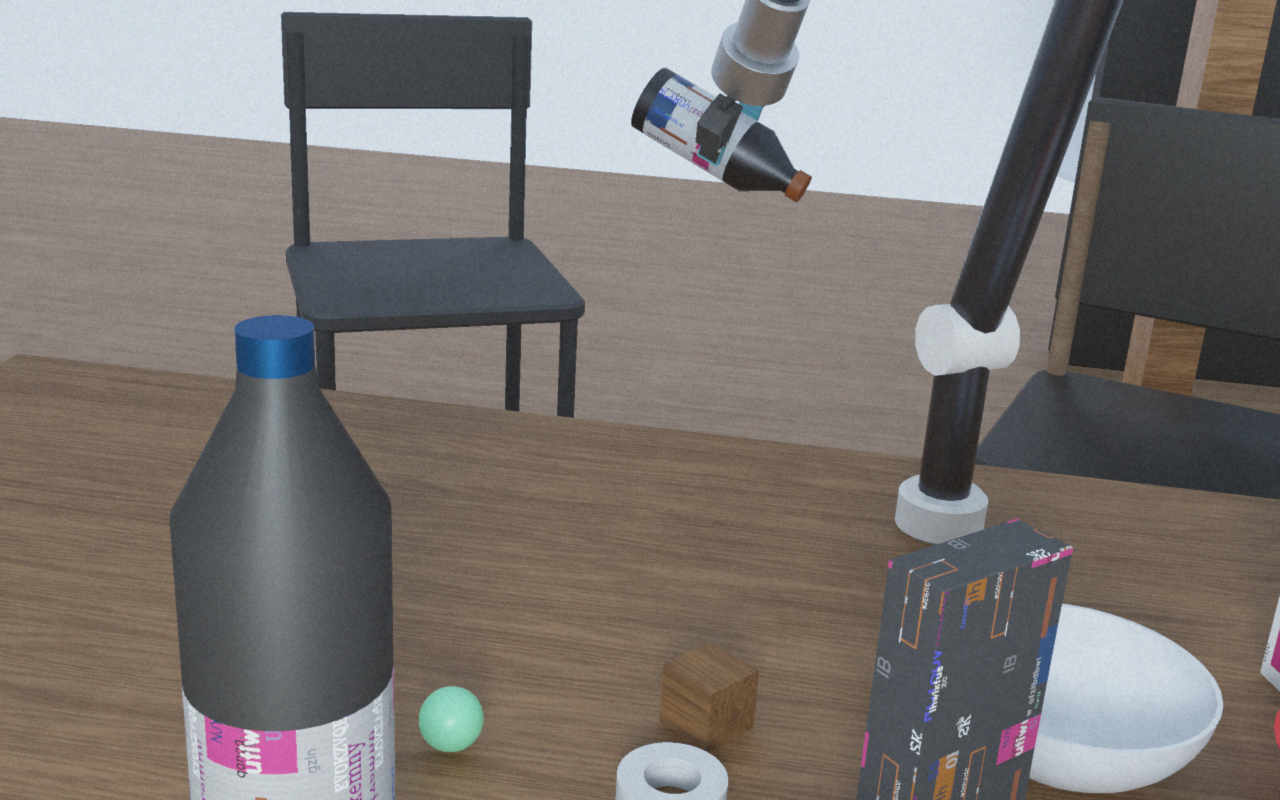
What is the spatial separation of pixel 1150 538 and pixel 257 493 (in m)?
0.81

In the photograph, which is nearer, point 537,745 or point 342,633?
point 342,633

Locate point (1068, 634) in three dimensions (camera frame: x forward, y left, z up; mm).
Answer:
(885, -276, -151)

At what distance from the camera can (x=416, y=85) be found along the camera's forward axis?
2353mm

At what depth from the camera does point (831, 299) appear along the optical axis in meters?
3.85

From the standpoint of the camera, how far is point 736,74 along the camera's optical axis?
1.27m

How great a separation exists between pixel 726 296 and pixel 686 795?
312.5 cm

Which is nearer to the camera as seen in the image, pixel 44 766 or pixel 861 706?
pixel 44 766

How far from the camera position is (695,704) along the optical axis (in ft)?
2.66

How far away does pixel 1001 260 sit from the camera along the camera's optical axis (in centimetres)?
98.6

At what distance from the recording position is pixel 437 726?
0.78m

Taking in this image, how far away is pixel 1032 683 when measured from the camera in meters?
0.71

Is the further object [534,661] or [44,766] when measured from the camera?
[534,661]

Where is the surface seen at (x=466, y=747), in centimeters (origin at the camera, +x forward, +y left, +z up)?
(79.4, 10.0, -20.0)

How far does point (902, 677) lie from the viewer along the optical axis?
67.5 cm

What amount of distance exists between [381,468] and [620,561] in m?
0.25

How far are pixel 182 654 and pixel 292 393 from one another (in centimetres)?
12.3
